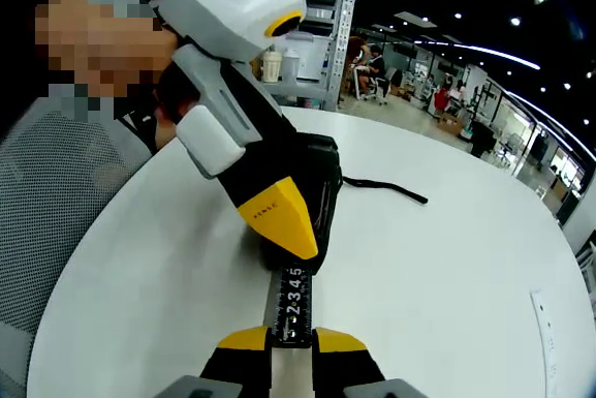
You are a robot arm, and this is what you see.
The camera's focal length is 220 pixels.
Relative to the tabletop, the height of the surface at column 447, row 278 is 0.0 cm.
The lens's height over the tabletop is 14.1 cm.
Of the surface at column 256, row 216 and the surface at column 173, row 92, the surface at column 173, row 92 is higher.
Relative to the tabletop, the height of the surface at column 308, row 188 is 6.5 cm.
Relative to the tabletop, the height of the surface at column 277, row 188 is 7.7 cm.
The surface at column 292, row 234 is 5.4 cm above the tabletop.
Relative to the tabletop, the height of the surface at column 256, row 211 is 6.5 cm.
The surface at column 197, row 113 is 11.2 cm above the tabletop.
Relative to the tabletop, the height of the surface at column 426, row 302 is 0.0 cm.
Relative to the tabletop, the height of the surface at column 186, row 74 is 13.0 cm.
